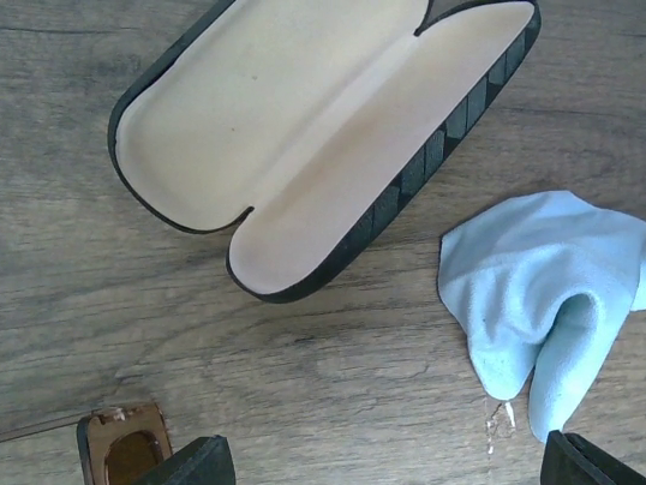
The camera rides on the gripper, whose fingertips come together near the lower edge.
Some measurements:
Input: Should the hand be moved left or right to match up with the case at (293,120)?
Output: Left, as far as I can tell.
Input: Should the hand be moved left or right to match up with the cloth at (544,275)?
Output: Right, as far as I can tell.
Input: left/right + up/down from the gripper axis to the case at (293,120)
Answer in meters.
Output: Move the gripper 0.040 m to the left and 0.054 m up.
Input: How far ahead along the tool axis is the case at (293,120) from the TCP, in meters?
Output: Roughly 0.140 m ahead of the tips.
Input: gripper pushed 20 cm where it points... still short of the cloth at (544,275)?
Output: no
